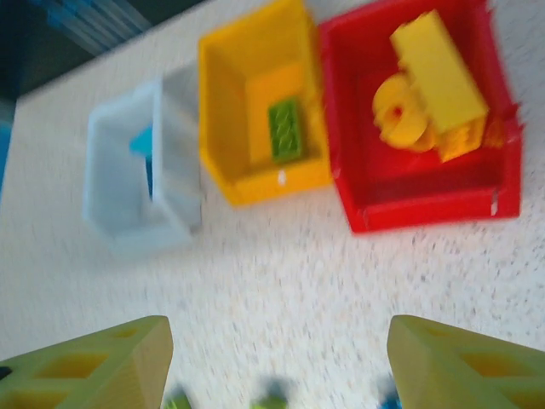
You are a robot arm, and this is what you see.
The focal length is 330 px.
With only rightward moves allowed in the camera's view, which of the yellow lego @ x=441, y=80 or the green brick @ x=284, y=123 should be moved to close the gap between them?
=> The green brick.
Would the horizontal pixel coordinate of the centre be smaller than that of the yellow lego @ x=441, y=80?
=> Yes.
